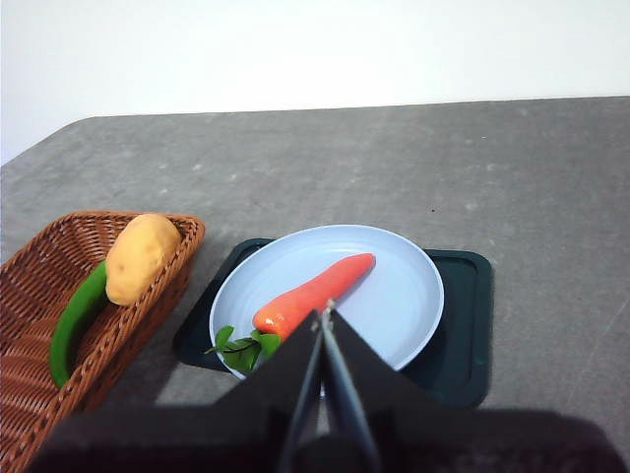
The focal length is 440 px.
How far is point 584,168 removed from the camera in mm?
510

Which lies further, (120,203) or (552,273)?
(120,203)

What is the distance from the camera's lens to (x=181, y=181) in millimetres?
661

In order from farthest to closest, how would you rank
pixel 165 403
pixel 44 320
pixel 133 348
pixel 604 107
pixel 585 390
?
pixel 604 107 → pixel 44 320 → pixel 133 348 → pixel 165 403 → pixel 585 390

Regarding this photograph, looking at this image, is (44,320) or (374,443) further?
(44,320)

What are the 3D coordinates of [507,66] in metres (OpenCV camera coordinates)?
(0.272, -0.249, 0.658)

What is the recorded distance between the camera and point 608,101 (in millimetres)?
623

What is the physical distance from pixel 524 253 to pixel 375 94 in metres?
0.42

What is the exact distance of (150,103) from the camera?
2.963 feet

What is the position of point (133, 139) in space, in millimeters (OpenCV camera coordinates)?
(-350, -177, 824)

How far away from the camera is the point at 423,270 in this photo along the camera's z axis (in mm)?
394

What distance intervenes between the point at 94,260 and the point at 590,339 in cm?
49.2

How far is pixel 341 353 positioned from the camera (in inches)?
3.92

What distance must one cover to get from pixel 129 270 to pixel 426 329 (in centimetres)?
26.4

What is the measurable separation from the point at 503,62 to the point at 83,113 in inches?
33.35

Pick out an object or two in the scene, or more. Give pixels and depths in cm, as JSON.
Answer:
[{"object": "blue plate", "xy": [404, 297], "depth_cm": 39.2}, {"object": "carrot", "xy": [313, 294], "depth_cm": 37.2}]

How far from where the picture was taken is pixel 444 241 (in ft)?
1.49

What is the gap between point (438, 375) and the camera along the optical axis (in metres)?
0.33
